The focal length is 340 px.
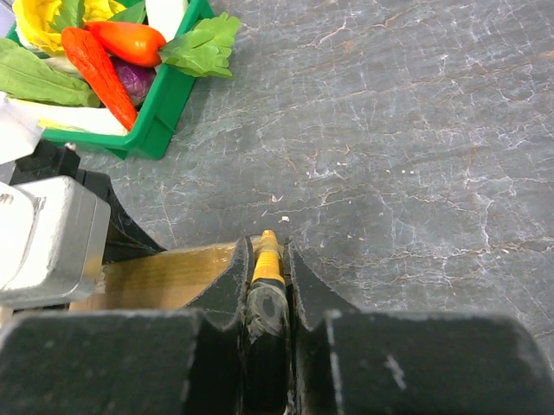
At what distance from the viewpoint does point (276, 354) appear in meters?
0.08

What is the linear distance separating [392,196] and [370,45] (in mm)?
183

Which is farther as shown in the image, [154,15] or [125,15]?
[125,15]

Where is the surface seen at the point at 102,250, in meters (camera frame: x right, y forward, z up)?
(-0.068, 0.132, -0.017)

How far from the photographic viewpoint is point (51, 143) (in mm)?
130

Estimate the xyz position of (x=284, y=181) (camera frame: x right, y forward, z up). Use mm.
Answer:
(9, 345, 27)

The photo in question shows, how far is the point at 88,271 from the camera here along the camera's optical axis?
4.83 inches

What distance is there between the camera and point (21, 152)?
120 mm

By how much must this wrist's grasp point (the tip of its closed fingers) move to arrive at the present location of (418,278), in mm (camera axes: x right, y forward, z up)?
(117, 121, -39)

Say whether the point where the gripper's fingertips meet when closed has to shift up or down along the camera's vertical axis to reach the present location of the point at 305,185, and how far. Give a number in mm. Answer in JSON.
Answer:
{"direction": "up", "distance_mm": 40}

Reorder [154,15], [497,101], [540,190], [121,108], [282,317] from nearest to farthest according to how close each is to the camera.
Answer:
1. [282,317]
2. [540,190]
3. [497,101]
4. [121,108]
5. [154,15]

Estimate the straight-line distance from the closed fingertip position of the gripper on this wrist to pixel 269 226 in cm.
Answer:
18.3

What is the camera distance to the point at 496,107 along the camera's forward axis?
299mm

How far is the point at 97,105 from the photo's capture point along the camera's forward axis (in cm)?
40.9

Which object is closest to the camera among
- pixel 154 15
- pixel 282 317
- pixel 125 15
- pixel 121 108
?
pixel 282 317

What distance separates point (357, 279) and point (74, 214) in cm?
22.6

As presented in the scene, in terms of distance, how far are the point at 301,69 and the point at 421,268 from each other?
0.26 metres

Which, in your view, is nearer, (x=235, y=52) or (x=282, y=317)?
(x=282, y=317)

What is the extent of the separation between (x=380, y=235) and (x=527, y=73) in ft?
0.65

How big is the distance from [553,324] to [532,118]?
0.551 ft

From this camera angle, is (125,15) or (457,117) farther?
(125,15)

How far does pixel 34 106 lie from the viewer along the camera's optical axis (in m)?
0.42

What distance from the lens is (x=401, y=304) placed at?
0.27 metres

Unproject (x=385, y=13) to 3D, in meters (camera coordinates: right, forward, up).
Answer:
(0.125, 0.380, 0.221)

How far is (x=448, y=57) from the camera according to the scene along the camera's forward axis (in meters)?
0.33

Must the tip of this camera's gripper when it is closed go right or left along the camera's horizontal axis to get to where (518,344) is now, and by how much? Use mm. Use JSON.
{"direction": "right", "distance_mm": 26}

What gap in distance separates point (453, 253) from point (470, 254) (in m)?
0.01
